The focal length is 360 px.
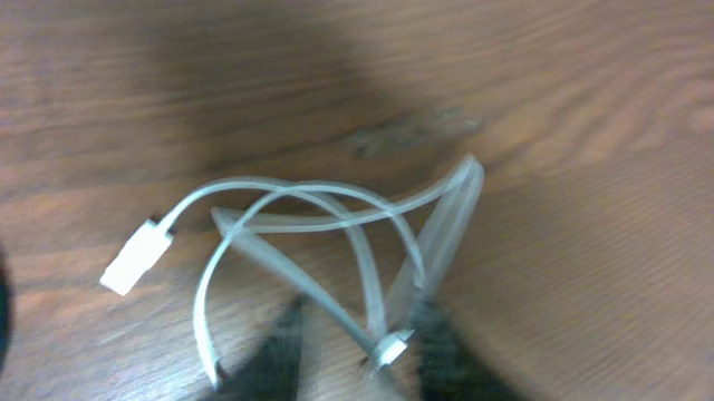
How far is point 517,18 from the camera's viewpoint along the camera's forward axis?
0.812 feet

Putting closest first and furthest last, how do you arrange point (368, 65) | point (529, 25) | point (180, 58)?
point (180, 58) → point (368, 65) → point (529, 25)

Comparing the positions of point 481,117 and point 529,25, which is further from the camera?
point 529,25

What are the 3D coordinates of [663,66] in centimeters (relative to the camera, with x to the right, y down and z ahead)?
(24.6, -10.6, 28.5)

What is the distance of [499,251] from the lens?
21.1 centimetres

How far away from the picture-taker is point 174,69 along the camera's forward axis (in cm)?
17.5

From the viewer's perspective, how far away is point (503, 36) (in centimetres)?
24.1

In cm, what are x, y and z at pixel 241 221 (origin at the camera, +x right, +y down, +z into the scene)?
(-5.3, 1.1, 17.2)

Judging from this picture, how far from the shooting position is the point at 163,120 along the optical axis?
6.69 inches

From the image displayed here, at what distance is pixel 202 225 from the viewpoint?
0.167 m

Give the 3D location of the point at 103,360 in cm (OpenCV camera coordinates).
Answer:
(-10.3, 6.6, 14.7)

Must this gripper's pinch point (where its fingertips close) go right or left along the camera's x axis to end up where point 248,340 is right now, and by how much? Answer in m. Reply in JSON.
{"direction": "left", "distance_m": 0.048}

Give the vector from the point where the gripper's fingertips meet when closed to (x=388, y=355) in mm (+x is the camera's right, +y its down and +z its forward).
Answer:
(18, 44, 87)

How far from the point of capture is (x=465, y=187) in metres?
0.211

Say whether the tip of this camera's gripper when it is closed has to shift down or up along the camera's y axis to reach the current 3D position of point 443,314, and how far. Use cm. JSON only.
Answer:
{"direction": "down", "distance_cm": 2.8}

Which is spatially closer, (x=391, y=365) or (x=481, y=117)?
(x=391, y=365)

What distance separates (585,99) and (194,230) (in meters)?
0.266

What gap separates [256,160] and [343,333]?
95mm

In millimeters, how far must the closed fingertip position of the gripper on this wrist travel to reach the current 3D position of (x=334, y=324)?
86

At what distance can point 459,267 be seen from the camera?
202 millimetres

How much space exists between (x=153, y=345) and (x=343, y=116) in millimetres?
141

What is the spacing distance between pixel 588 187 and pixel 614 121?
60 mm

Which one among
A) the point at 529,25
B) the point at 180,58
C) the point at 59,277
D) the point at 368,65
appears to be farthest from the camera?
the point at 529,25

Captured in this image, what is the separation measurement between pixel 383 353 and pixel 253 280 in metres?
0.074

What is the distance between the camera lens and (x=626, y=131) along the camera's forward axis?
0.260 metres

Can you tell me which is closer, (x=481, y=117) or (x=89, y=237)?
(x=89, y=237)

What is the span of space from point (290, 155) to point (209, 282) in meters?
0.072
